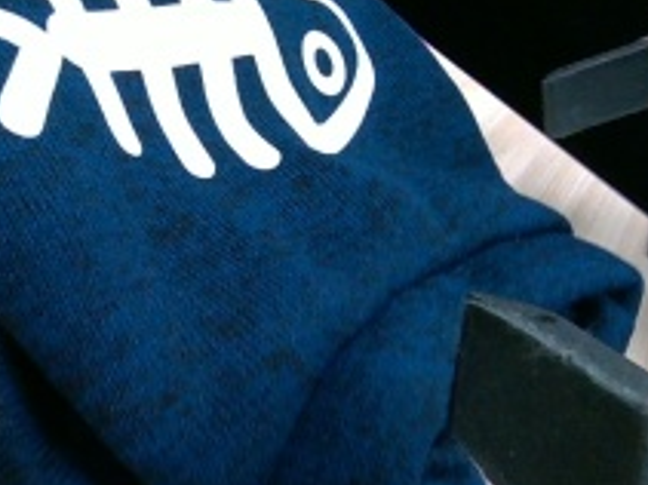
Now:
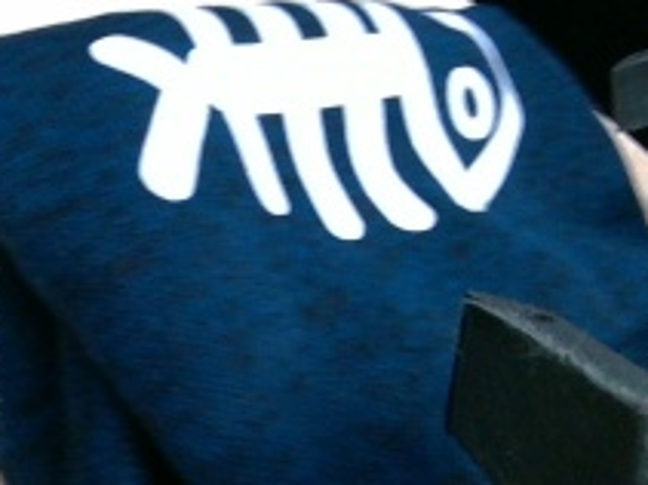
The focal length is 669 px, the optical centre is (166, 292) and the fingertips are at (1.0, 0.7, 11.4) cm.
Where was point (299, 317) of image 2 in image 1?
[147, 236]
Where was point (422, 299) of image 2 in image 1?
[267, 223]
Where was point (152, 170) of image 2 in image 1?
[7, 113]
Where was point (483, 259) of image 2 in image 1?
[324, 189]
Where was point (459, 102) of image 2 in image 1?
[312, 62]
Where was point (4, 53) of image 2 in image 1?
out of view
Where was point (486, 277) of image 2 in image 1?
[327, 205]
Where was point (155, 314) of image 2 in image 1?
[7, 228]
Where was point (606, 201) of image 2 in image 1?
[454, 146]
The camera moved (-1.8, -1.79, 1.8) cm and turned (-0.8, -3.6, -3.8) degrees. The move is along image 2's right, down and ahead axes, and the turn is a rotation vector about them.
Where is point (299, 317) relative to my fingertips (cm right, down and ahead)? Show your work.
Same point in image 1: (147, 236)
Lens distortion: small
With the camera's turn undone = (147, 236) rotated by (0.8, 3.6, 3.8) degrees = (193, 227)
Shift in x = 193 - 299 = -106 px
Pixels from centre = 193 - 166 = 27 px
Depth = (focal length · move right - pixels from centre · move ahead) / shift = (669 · (-1.8) - 27 · 1.8) / (-106) = (-1204.2 - 48.6) / (-106) = -1252.8 / (-106) = 11.8 cm
Right of the camera = (x - centre x) · depth / focal length = (299 - 166) · 11.8 / 669 = 2.3 cm
Down from the camera = (y - centre y) · depth / focal length = (317 - 292) · 11.8 / 669 = 0.4 cm
Offset = (right, down, depth) - fingertips = (2.3, 0.4, 11.8) - (1.0, 0.7, 11.4) = (1.3, -0.3, 0.4) cm
Would the fingertips close on that exact spot? maybe
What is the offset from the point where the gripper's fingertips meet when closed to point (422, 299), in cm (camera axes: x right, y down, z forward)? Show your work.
Same point in image 1: (267, 223)
Lens distortion: small
With the camera's turn undone = (267, 223) rotated by (0.8, 3.6, 3.8) degrees = (315, 221)
Shift in x = 315 - 422 = -107 px
Pixels from centre = 315 - 166 = 149 px
Depth = (focal length · move right - pixels from centre · move ahead) / shift = (669 · (-1.8) - 149 · 1.8) / (-107) = (-1204.2 - 268.2) / (-107) = -1472.4 / (-107) = 13.8 cm
Right of the camera = (x - centre x) · depth / focal length = (422 - 166) · 13.8 / 669 = 5.3 cm
Down from the camera = (y - centre y) · depth / focal length = (299 - 292) · 13.8 / 669 = 0.1 cm
Offset = (right, down, depth) - fingertips = (5.3, 0.1, 13.8) - (1.0, 0.7, 11.4) = (4.3, -0.6, 2.4) cm
Would the fingertips close on that exact spot? no
